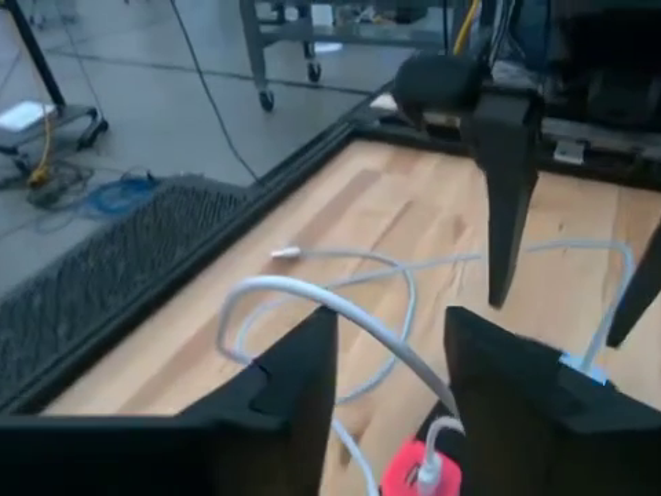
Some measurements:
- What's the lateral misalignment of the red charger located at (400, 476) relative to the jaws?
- Right 13 millimeters
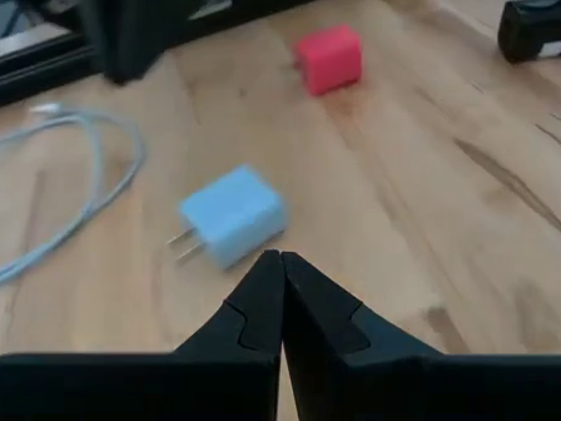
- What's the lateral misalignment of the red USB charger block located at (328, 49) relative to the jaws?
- Right 46 millimeters
